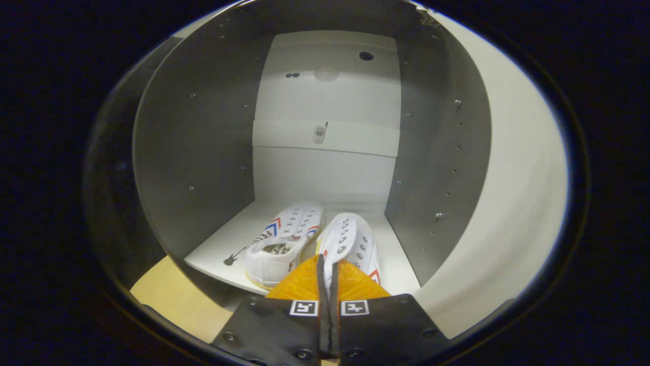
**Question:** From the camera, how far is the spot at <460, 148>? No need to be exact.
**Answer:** 137mm.

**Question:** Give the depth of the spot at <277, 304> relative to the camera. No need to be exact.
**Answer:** 62mm.

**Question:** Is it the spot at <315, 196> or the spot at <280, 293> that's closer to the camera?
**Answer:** The spot at <280, 293>.

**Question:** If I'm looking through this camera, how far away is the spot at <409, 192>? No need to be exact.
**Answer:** 277mm.

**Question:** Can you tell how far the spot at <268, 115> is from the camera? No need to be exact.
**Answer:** 341mm.

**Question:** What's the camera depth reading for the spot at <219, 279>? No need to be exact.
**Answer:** 153mm.

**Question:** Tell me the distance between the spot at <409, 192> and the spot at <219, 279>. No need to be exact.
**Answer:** 342mm.

